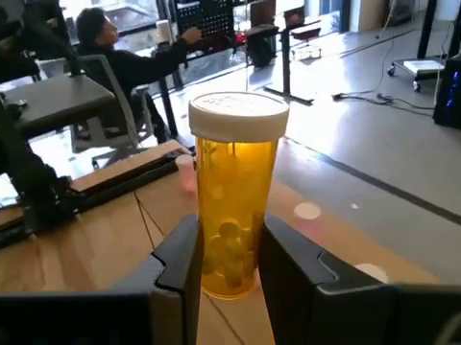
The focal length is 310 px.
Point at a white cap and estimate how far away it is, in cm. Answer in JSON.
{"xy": [238, 119], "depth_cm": 7.4}
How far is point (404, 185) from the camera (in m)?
1.920
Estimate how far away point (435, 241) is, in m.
1.538
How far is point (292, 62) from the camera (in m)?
4.232
